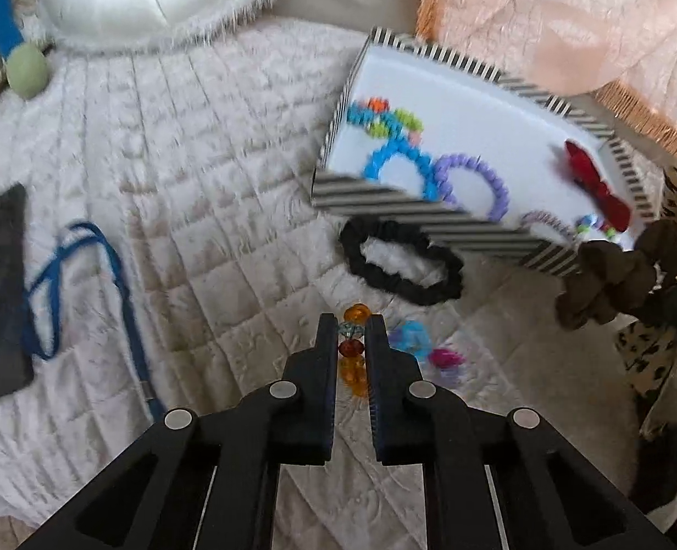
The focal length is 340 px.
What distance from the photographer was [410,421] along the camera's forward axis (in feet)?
0.236

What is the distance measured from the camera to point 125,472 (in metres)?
0.049

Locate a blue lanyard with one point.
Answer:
(55, 300)

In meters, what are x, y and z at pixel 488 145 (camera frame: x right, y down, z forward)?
(0.135, -0.114, 0.268)

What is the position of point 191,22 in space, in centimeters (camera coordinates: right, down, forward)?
(-15.8, -25.8, 25.7)

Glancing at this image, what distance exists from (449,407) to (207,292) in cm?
14.2

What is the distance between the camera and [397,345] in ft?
0.563

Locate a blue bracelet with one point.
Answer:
[397,161]

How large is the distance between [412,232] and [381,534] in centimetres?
17.0

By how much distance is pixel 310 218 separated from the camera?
0.210 meters

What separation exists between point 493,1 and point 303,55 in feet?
0.837

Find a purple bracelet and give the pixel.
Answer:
[474,183]

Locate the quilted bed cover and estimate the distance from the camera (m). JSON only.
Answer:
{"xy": [177, 172], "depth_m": 0.207}

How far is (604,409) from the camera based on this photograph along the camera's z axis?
171 mm

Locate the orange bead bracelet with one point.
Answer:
(353, 370)

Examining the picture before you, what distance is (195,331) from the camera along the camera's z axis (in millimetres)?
162

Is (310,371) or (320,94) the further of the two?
(320,94)

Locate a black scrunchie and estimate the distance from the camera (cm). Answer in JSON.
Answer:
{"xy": [403, 262], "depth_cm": 20.1}

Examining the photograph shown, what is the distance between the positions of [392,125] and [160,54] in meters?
0.268

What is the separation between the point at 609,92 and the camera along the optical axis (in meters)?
0.324

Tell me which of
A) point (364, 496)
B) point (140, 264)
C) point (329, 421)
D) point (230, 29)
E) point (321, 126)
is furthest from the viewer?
point (230, 29)

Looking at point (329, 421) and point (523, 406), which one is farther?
point (523, 406)

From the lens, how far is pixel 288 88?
0.890ft
